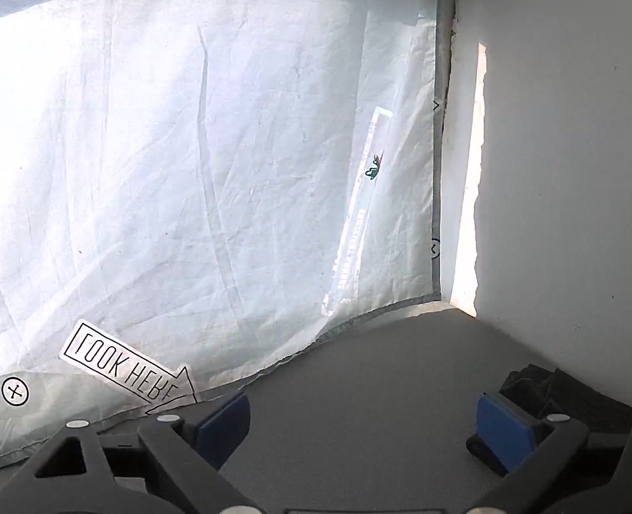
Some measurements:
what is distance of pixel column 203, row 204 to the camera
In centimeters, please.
35.7cm

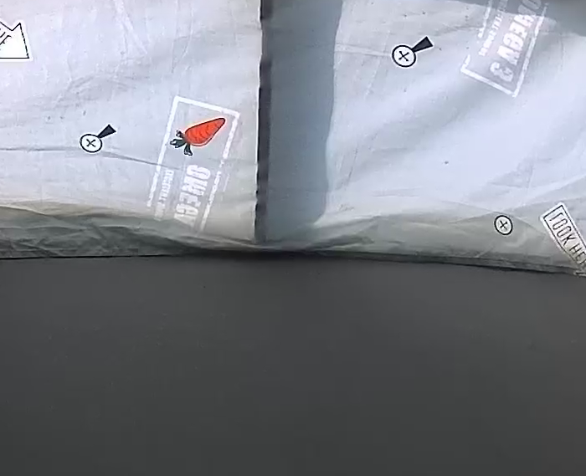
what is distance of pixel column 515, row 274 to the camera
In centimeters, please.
91.3cm

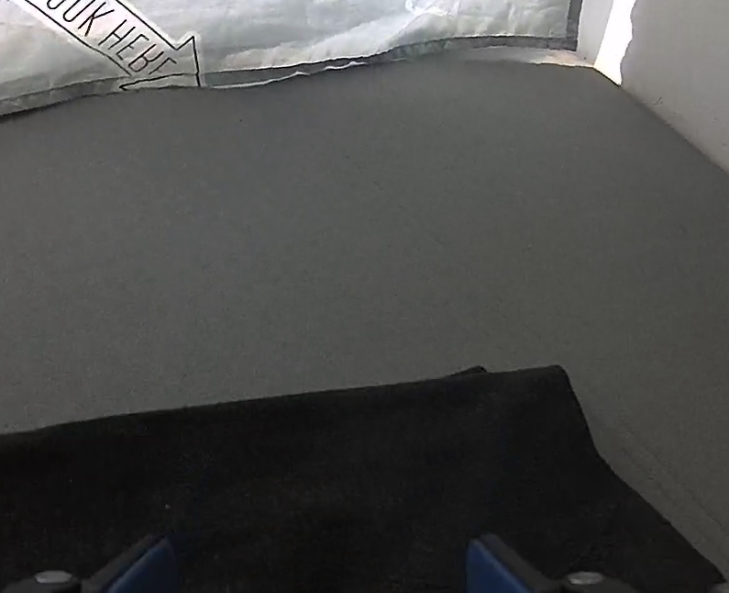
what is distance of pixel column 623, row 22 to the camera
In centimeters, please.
50.1cm

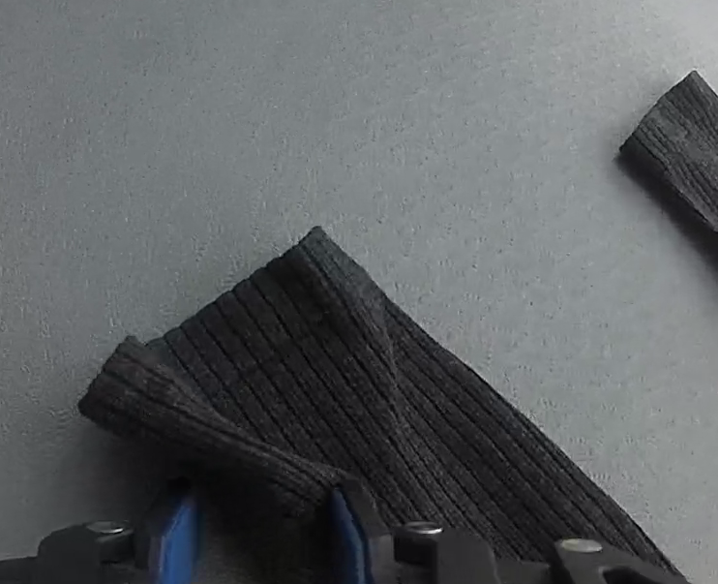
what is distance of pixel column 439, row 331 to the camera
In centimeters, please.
22.1cm

